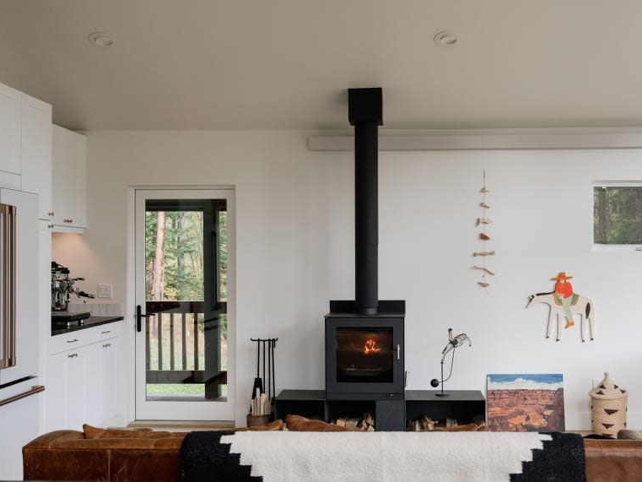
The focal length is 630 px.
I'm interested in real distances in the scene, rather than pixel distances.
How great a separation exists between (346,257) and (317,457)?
348cm

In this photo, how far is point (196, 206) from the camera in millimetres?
5516

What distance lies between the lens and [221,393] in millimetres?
5442

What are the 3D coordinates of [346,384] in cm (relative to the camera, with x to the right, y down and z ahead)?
(19, 107, 467)

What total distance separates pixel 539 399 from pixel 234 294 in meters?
2.71

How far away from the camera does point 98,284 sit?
17.7ft

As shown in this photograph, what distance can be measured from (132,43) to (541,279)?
3.68 m

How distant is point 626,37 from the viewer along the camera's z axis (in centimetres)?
406

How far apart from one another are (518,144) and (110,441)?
423cm

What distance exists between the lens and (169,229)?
5.52 metres

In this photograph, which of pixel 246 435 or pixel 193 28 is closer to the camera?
pixel 246 435

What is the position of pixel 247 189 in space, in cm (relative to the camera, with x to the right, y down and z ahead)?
(-63, -44, 538)

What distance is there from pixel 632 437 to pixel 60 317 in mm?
3799

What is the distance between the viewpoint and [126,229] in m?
5.39

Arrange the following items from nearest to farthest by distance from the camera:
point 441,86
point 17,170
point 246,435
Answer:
point 246,435 < point 17,170 < point 441,86

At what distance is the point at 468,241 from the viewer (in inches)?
209

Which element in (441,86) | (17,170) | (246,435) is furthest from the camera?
(441,86)

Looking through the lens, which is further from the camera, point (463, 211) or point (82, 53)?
point (463, 211)

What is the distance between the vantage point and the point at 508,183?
5.31 meters

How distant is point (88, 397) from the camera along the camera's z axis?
4775 millimetres

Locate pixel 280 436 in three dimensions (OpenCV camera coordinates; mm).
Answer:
(-128, 618, 1978)

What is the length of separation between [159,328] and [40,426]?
5.33 feet
